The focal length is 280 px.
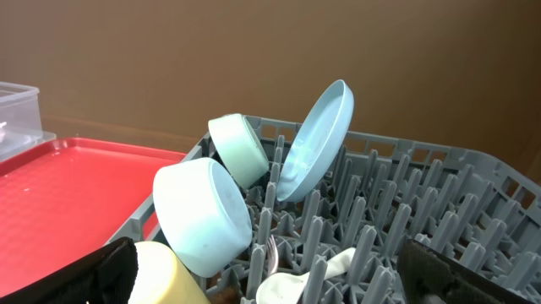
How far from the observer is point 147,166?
486 millimetres

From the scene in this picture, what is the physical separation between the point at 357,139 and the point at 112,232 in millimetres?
409

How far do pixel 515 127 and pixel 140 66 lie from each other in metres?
0.805

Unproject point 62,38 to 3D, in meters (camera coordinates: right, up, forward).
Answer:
(-0.447, 0.246, 0.592)

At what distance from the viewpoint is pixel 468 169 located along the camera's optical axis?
361 millimetres

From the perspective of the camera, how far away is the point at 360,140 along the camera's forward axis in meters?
0.525

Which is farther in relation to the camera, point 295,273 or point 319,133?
point 319,133

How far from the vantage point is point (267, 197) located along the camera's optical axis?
0.377m

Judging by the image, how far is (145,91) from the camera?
617mm

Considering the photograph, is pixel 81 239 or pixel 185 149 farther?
pixel 185 149

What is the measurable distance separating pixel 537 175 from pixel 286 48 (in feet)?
1.967

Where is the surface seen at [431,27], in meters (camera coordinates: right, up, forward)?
(0.309, 0.234, 0.513)

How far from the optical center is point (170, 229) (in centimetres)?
21.4

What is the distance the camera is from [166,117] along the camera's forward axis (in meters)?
0.635

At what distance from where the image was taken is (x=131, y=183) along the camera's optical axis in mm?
435

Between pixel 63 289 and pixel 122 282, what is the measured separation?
26 millimetres

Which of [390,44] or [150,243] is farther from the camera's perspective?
[390,44]
